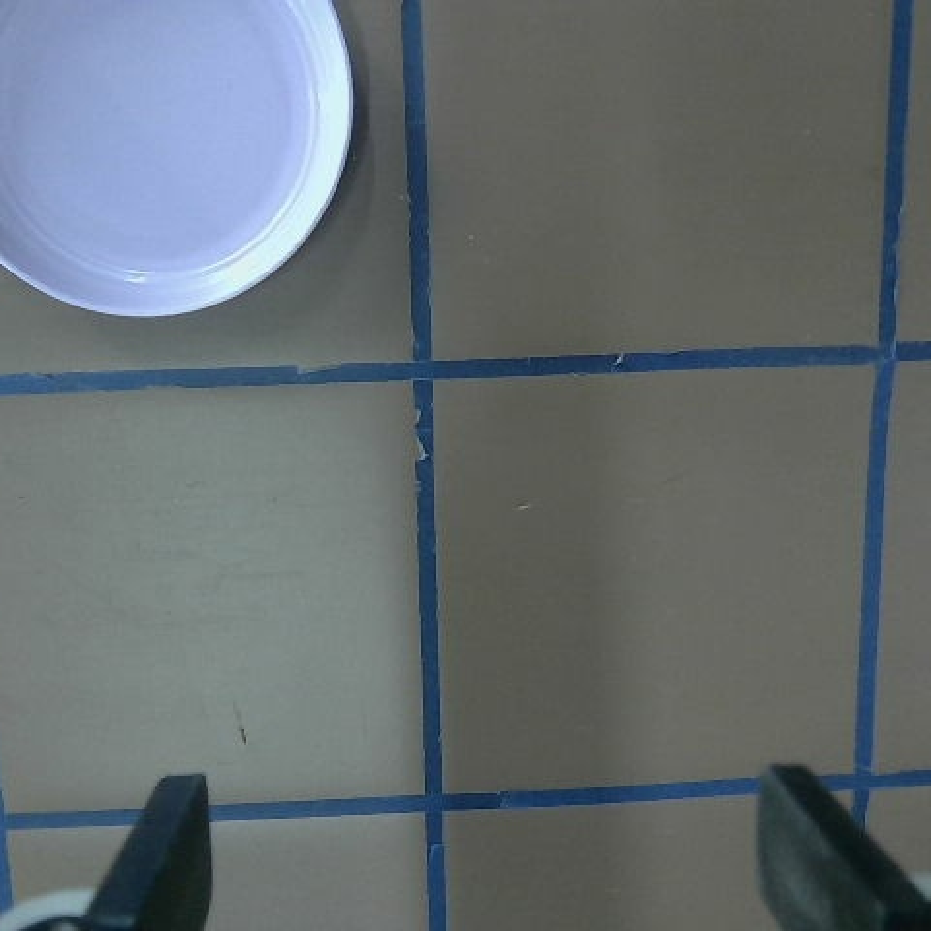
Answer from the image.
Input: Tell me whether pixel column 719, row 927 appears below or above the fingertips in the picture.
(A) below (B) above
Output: (A) below
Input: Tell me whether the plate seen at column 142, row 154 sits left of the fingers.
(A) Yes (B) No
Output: (A) Yes
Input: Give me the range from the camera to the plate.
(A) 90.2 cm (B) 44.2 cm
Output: (B) 44.2 cm
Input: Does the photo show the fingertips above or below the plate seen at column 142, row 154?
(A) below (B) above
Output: (A) below
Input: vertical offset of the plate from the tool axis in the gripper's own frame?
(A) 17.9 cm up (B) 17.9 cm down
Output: (A) 17.9 cm up
